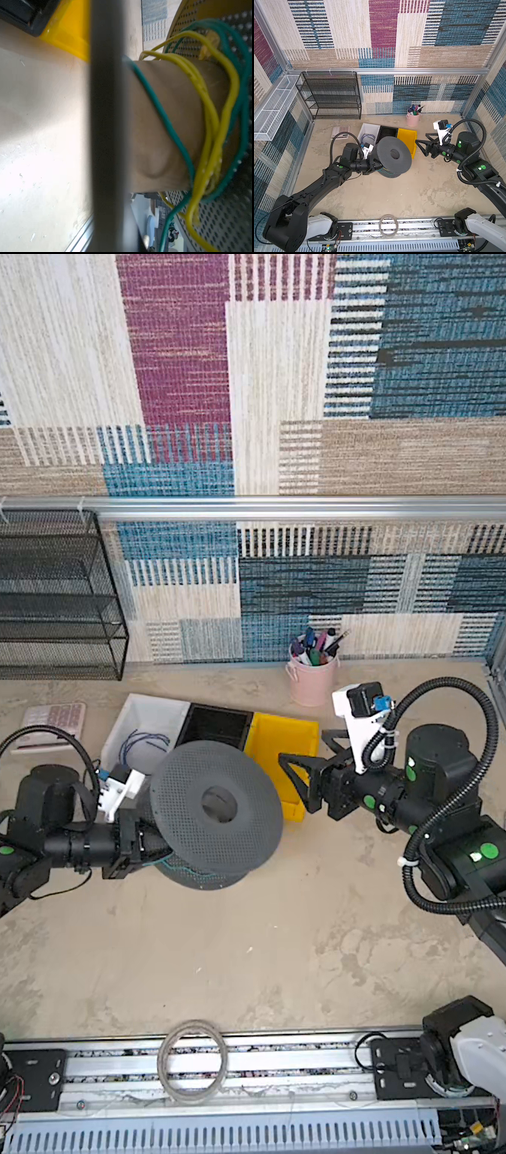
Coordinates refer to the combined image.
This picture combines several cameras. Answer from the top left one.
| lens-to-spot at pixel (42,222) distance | 220 mm |
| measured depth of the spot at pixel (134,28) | 528 mm |
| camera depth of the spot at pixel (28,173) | 194 mm |
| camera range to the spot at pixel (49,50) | 210 mm |
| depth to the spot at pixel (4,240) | 172 mm |
